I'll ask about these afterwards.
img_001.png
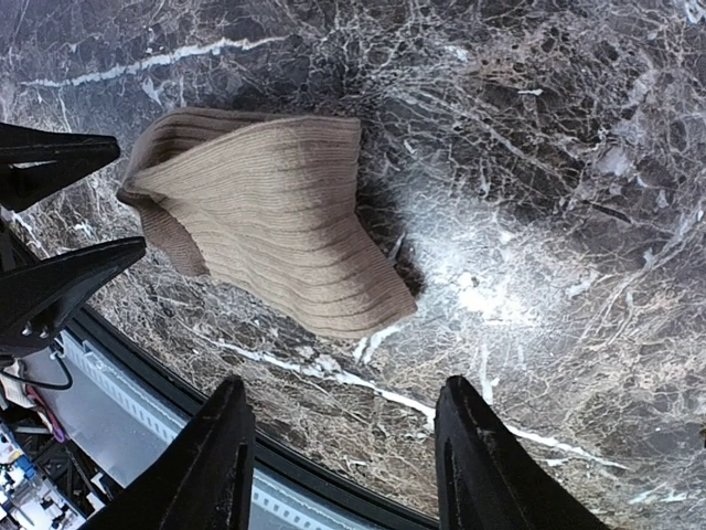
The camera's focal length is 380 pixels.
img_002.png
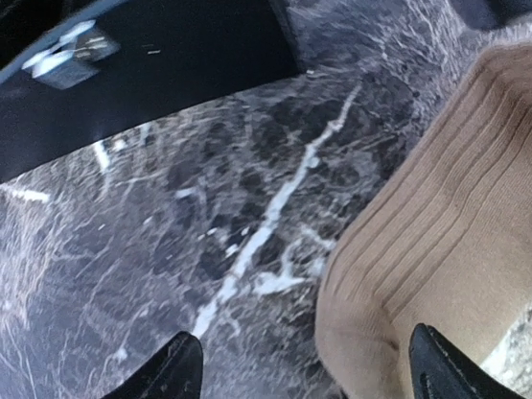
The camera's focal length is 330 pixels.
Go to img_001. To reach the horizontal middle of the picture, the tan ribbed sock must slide right.
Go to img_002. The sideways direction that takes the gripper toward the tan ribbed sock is right.
